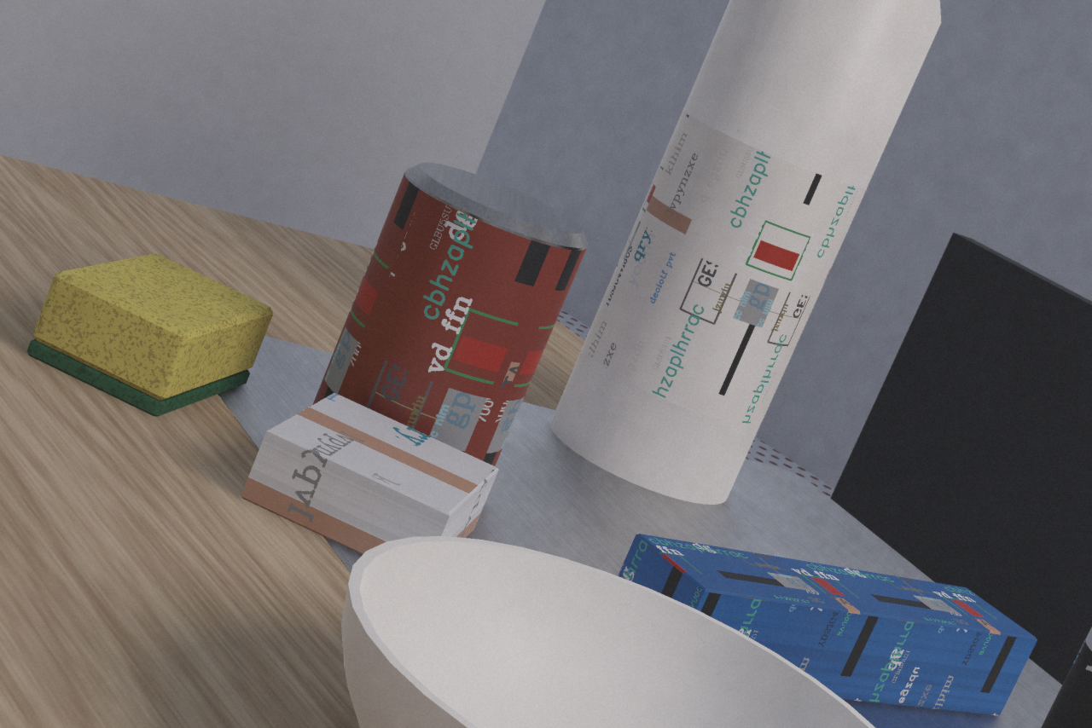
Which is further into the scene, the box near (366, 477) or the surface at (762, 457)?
The farther one is the surface at (762, 457).
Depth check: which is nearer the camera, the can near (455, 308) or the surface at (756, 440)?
The can near (455, 308).
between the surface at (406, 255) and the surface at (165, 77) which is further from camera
the surface at (165, 77)
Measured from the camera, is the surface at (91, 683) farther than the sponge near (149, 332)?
No
